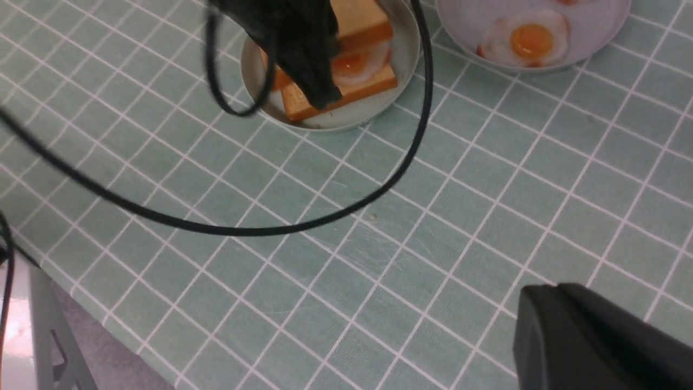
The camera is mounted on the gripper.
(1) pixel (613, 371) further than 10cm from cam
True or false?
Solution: false
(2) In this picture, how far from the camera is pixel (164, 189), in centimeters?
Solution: 50.1
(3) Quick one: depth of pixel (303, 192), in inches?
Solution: 18.7
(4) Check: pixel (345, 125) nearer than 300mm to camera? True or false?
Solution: false
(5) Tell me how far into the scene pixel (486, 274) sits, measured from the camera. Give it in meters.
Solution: 0.419
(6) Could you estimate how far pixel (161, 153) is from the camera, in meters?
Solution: 0.517
